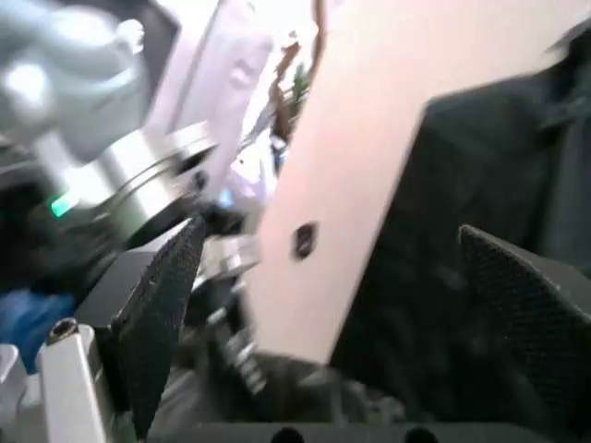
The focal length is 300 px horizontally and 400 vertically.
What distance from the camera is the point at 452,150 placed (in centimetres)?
38.3

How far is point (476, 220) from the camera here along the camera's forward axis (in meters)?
0.37

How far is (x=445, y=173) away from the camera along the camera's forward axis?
38.6 cm

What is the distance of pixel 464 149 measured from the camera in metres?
0.38

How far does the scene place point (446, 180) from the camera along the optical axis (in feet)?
1.27

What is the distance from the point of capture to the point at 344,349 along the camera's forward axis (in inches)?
17.14

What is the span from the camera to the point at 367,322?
43.0cm

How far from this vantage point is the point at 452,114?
384mm

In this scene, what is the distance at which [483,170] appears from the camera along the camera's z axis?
0.37 m
